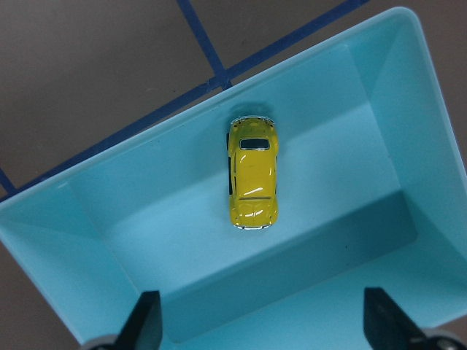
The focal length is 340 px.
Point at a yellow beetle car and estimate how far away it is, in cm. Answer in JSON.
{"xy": [252, 136], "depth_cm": 29.8}
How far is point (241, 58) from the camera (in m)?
0.31
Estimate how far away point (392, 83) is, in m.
0.27
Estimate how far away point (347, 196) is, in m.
0.34
